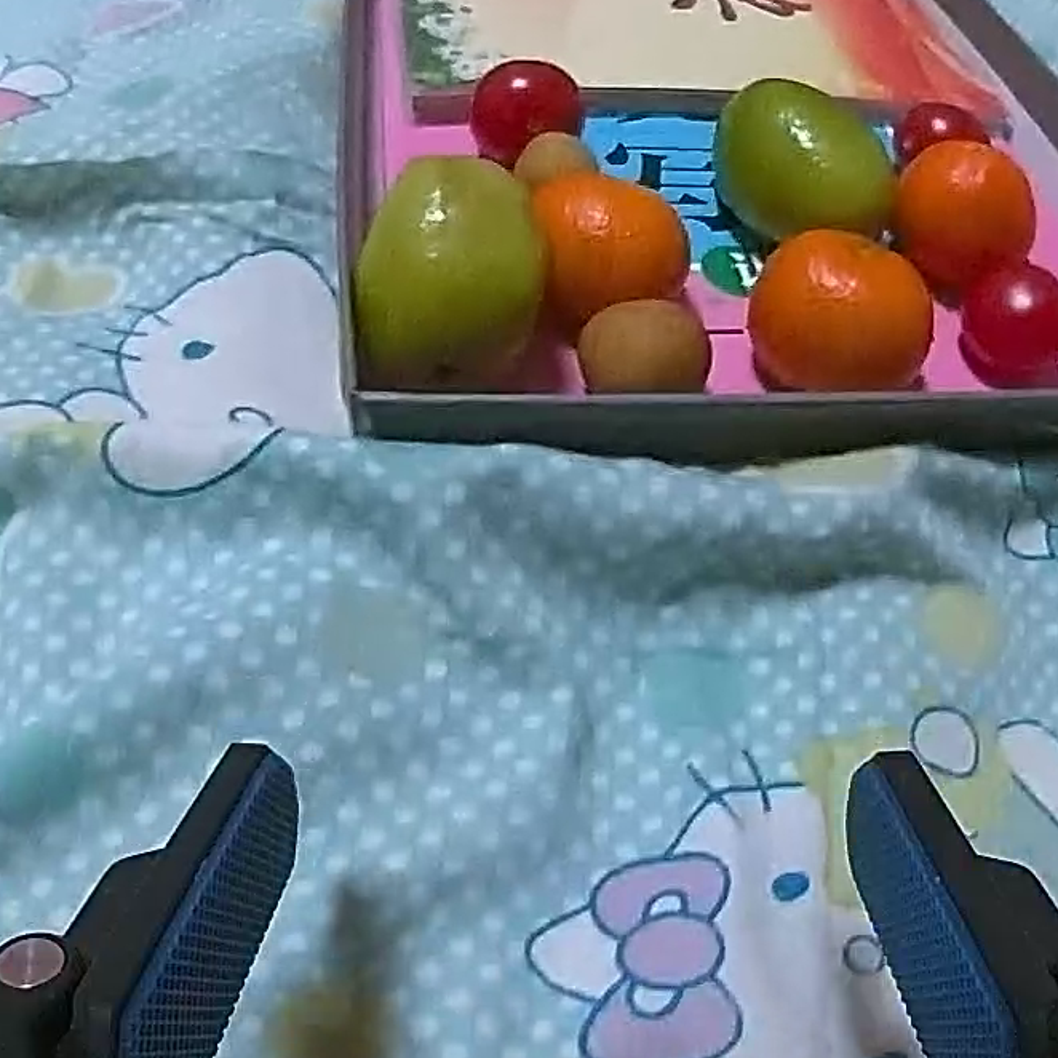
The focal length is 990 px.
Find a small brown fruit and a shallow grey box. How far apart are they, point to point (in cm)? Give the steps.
Small brown fruit: at (644, 346), depth: about 20.0 cm
Shallow grey box: at (761, 419), depth: about 18.7 cm
Difference in the image plane: about 2.7 cm
Depth difference = 20.0 - 18.7 = 1.3 cm
Total distance = sqrt(difference in the image plane^2 + depth difference^2) = sqrt(2.7^2 + 1.3^2) = 3.0 cm
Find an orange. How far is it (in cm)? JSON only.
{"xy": [609, 246], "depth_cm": 20.6}
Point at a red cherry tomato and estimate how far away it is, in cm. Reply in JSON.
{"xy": [1015, 320], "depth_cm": 22.3}
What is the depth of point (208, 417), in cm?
20.1
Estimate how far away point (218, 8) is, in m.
0.29
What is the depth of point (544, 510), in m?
0.18
